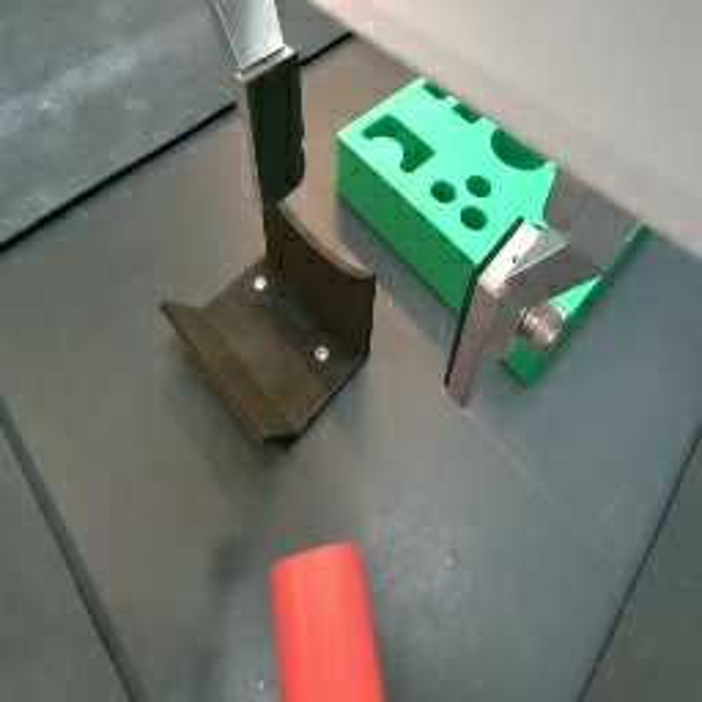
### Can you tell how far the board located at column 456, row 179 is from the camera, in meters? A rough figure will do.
0.36 m.

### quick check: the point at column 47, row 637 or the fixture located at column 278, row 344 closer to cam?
The point at column 47, row 637.

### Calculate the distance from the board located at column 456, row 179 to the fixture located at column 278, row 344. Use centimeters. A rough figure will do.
18 cm.

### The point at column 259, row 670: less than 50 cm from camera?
Yes.

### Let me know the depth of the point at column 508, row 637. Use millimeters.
256 mm.

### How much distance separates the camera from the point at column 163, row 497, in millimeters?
291 mm.

